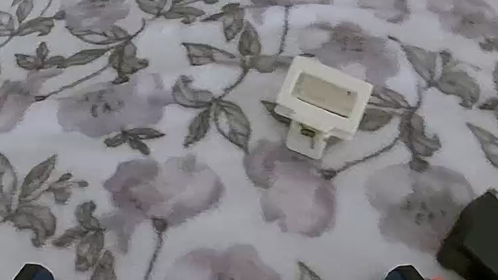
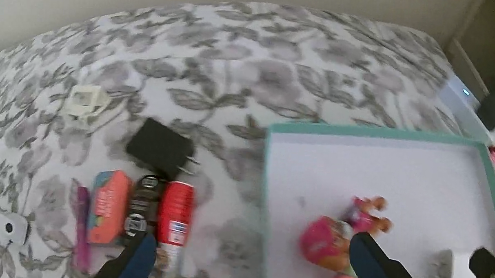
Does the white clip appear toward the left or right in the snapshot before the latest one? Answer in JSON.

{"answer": "right"}

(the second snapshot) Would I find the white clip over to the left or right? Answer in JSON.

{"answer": "left"}

